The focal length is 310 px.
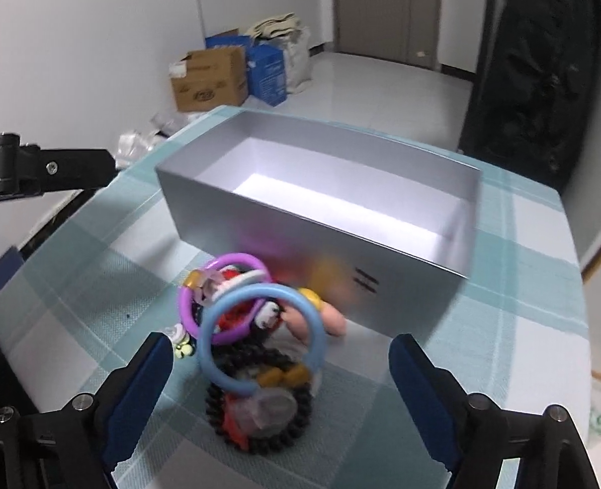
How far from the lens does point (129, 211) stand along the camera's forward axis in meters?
0.238

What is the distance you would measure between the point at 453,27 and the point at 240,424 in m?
2.516

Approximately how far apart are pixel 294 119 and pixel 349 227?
88 mm

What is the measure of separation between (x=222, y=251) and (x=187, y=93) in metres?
1.084

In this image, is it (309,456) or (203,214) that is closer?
(309,456)

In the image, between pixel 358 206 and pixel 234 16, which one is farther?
pixel 234 16

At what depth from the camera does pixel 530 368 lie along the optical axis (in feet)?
0.443

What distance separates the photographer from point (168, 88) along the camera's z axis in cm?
106.3

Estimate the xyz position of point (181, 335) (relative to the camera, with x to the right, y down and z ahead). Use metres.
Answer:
(-0.062, 0.048, 0.150)

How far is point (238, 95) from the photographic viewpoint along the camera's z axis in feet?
3.461

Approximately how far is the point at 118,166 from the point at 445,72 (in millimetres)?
2264

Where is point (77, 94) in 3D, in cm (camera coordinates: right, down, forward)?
(-71.3, -49.7, 72.7)

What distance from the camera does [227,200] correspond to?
0.155 m

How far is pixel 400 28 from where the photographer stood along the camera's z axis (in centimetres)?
184.2

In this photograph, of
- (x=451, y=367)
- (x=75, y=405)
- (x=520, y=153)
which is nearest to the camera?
(x=75, y=405)

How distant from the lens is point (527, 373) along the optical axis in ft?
0.437

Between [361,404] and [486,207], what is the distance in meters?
0.198

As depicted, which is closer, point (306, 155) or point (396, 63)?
point (306, 155)

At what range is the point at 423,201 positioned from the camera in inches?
7.97

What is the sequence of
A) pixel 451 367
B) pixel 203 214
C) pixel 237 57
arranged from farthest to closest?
1. pixel 237 57
2. pixel 203 214
3. pixel 451 367

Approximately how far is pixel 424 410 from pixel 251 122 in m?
0.225

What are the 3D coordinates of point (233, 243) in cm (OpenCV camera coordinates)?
(-4.0, 0.0, 18.0)

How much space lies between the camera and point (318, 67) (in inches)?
73.47
